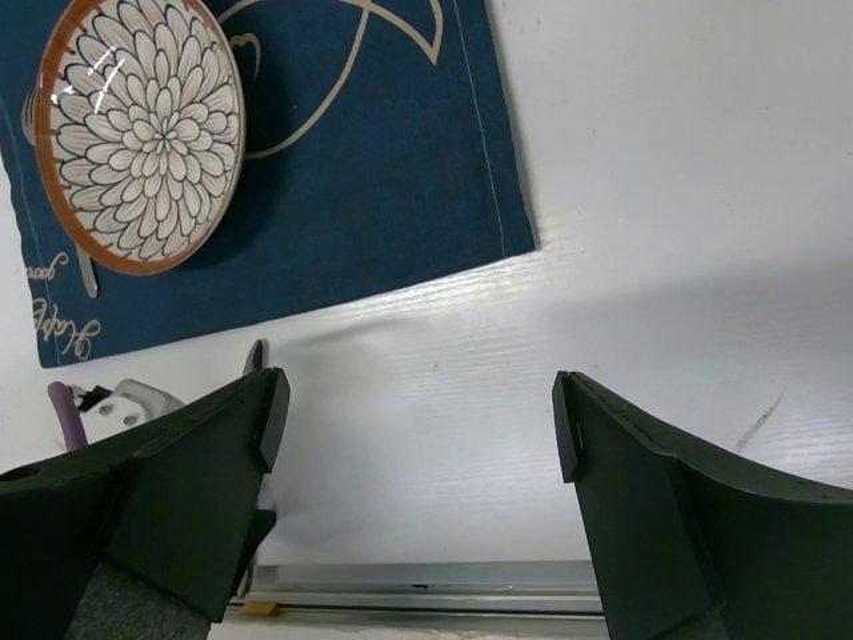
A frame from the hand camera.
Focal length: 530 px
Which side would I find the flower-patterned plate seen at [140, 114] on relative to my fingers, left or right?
Left.
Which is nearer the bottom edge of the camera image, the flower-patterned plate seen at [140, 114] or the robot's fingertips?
The robot's fingertips.
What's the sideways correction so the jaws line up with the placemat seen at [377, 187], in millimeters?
35 millimeters left.
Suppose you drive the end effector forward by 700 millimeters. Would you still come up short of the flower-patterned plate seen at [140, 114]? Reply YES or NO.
NO.
